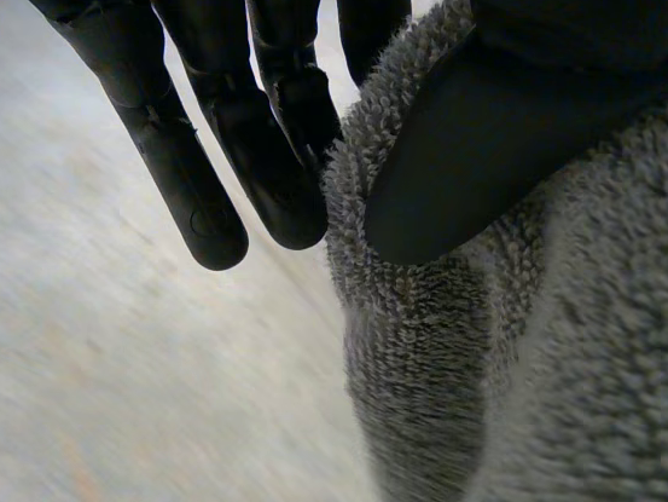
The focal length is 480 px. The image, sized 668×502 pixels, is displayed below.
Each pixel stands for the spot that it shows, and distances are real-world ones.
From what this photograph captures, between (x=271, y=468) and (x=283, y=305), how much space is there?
0.20 metres

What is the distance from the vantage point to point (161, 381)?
1.959 ft

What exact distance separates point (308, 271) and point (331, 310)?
0.07m

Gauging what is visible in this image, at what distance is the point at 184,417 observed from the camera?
577 millimetres

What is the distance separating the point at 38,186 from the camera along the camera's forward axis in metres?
0.71

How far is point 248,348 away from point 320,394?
0.11 m

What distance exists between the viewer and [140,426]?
57.3 cm

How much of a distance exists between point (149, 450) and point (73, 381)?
0.444 feet

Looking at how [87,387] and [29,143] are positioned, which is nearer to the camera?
[87,387]

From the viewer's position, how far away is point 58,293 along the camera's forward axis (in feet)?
2.12

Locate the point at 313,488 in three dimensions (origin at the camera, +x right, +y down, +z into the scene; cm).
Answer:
(-2.3, 27.0, 53.8)

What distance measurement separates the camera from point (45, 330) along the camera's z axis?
625 mm

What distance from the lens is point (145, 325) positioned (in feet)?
2.06

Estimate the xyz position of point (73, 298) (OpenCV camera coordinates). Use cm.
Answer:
(-34.8, 6.3, 64.4)

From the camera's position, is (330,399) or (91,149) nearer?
(330,399)

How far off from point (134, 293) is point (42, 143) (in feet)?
0.98

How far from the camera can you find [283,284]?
25.87 inches

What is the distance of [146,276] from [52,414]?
7.82 inches

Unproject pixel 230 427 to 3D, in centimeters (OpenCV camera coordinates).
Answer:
(-12.4, 21.2, 57.1)

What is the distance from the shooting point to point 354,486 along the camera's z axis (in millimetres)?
537

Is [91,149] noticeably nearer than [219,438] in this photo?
No
